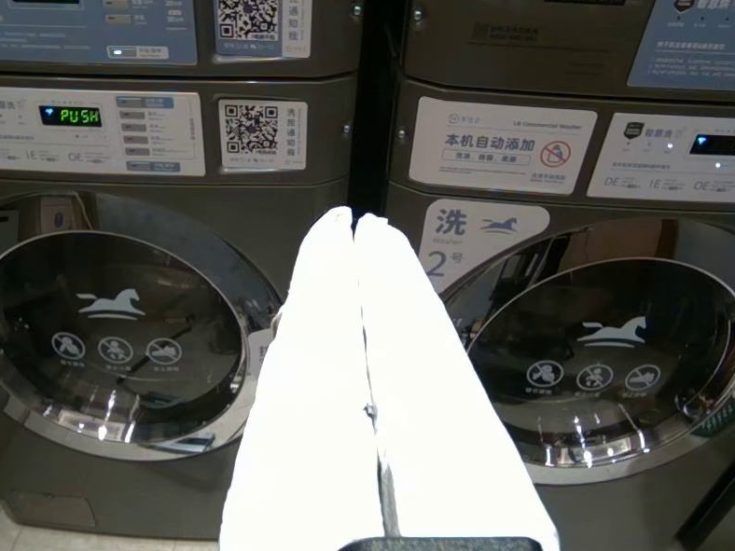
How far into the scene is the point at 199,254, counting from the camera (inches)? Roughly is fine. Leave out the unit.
31
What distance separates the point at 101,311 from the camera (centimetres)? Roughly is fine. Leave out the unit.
87
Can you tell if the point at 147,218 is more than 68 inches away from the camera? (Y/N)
N
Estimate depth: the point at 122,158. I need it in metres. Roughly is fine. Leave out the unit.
0.69
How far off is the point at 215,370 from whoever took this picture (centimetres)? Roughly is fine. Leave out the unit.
94
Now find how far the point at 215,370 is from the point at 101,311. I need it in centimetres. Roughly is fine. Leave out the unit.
20
